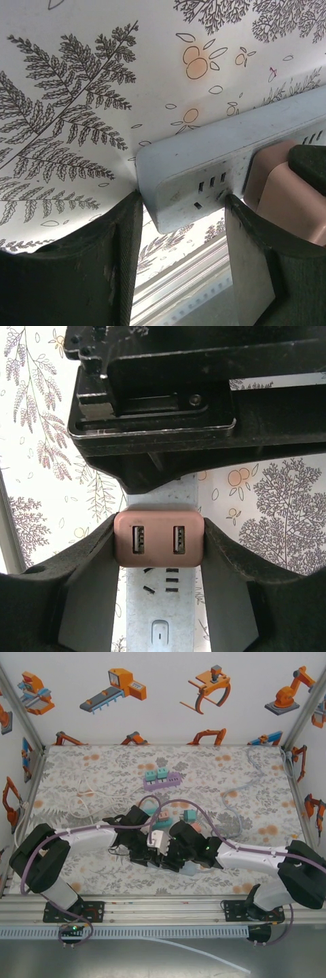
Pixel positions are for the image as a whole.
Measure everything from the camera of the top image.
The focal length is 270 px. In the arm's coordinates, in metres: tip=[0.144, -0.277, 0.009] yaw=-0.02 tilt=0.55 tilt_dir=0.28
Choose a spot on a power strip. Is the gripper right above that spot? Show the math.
Power strip: pixel (195, 163)
Spot straight below the gripper: (181, 197)
Gap right in the picture: about 0.000 m
Gap up in the picture: about 0.034 m
Picture right, in the arm's axes = (cos(yaw), sin(yaw)) = (cos(-0.02), sin(-0.02)) = (1.000, -0.020)
Picture up, in the arm's axes = (-sin(yaw), cos(yaw)) = (0.020, 1.000)
Move = gap right * picture right + gap up * picture up = 0.000 * (1.000, -0.020) + 0.034 * (0.020, 1.000) = (0.001, 0.034) m
New position = tip + move = (0.144, -0.277) + (0.001, 0.034) = (0.145, -0.243) m
Length of the move = sqrt(0.001^2 + 0.034^2) = 0.034 m
Lined up (within 0.02 m)? 0.034 >= 0.02, so no
